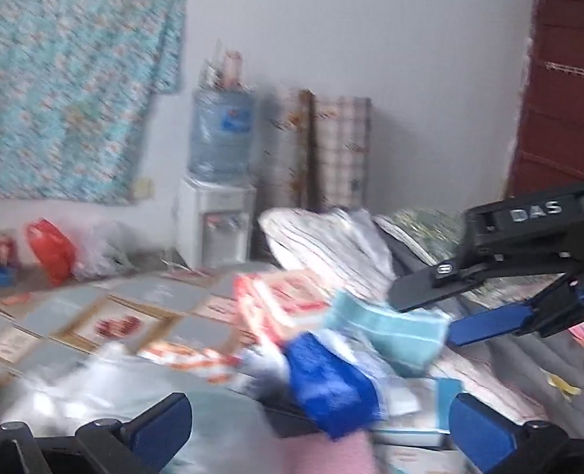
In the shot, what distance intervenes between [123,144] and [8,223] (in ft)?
1.92

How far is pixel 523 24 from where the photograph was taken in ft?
7.75

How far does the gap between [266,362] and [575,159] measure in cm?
263.7

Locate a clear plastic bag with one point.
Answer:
[218,442]

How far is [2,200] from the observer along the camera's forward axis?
57.37 inches

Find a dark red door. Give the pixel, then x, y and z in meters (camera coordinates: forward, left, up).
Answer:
[573,91], at (2.190, -1.734, 1.002)

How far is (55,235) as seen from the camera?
4.893 ft

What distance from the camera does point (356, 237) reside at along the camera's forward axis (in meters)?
0.66

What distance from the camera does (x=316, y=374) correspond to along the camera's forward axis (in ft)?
1.11

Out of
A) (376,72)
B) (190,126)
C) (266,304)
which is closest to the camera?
(266,304)

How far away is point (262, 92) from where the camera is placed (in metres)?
1.73

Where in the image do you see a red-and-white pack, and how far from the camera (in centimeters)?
[279,302], 48.2 centimeters

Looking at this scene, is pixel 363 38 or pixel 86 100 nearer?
pixel 86 100

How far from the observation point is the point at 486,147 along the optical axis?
2528 millimetres

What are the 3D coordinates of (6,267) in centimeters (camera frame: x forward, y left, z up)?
(149.1, 118.1, -8.0)

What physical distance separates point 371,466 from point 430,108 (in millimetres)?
2250

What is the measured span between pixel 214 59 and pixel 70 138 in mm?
644

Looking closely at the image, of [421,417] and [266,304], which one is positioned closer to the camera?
[421,417]

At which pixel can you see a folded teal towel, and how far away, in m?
(399, 333), 0.416 m

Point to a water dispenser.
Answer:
[221, 148]

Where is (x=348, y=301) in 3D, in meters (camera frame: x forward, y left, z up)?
(0.453, -0.060, -0.068)

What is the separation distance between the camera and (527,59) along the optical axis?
245.8cm

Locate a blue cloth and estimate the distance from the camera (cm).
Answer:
(328, 390), 32.0 cm
